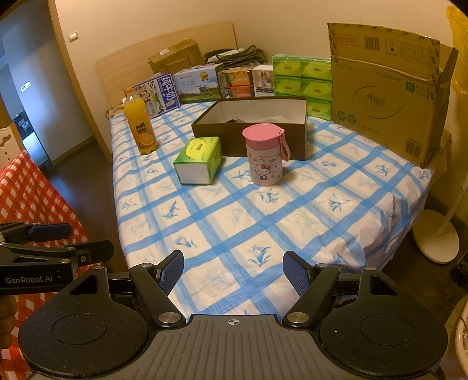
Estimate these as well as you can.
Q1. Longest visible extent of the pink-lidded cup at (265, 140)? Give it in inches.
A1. 6.2 inches

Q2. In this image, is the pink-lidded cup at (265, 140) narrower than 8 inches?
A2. yes

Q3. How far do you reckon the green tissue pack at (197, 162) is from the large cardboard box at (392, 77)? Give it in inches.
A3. 24.2 inches

